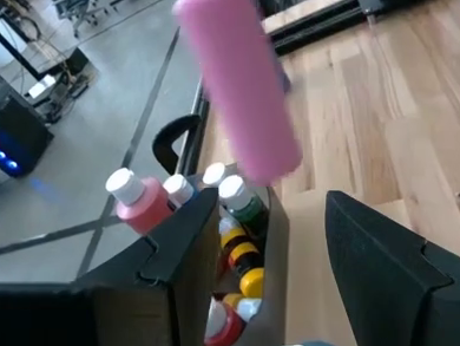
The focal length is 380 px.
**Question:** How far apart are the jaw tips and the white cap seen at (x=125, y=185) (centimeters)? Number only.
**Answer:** 26.6

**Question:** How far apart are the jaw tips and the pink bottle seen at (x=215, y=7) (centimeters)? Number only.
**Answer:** 14.5

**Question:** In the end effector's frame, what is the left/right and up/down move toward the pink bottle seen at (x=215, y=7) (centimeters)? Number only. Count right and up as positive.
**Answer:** (-2.4, 5.6)

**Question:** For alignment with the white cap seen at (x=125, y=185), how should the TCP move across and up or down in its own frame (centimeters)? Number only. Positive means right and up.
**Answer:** (-11.5, -9.7)

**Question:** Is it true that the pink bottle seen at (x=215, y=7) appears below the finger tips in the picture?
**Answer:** no

